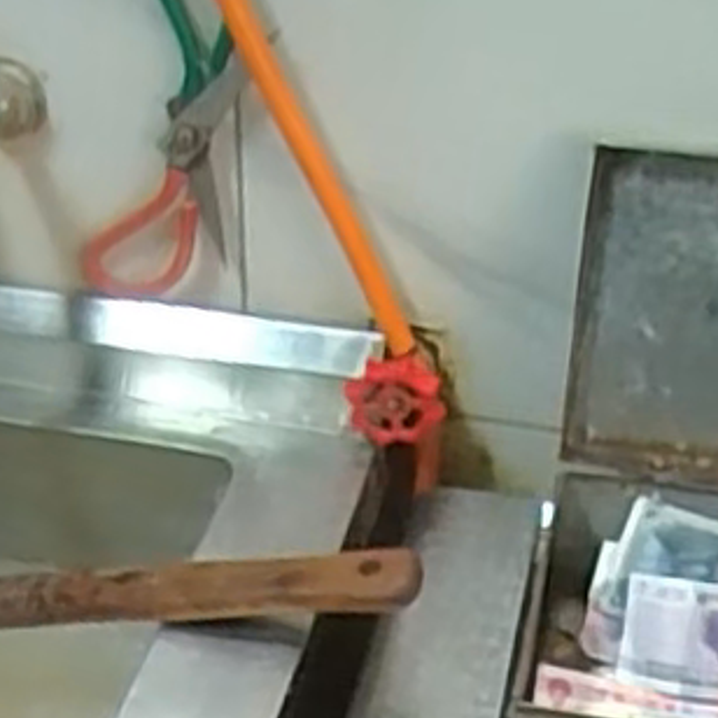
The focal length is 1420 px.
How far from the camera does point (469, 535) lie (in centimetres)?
78.2

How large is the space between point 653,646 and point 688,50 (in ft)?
0.972

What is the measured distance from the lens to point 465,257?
2.451 ft

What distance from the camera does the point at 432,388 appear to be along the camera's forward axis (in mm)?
769

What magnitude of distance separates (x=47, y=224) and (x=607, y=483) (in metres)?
0.323

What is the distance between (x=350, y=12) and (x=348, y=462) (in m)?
0.262

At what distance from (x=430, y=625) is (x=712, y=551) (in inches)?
5.78

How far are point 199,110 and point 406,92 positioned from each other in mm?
100

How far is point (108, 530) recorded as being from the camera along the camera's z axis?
0.845 m

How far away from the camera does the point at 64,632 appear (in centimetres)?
85.1

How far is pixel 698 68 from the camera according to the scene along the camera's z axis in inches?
25.24

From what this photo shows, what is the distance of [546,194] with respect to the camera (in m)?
0.711

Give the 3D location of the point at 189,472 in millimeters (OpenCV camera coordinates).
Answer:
(-97, 65, 810)

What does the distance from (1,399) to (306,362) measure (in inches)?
7.29

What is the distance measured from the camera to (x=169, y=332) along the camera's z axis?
79.6cm

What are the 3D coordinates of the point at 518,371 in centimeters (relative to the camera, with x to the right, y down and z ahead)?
(8.6, 0.8, 78.8)

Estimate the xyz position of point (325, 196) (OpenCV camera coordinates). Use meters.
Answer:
(-0.018, -0.081, 0.730)

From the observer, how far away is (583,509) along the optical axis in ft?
2.468
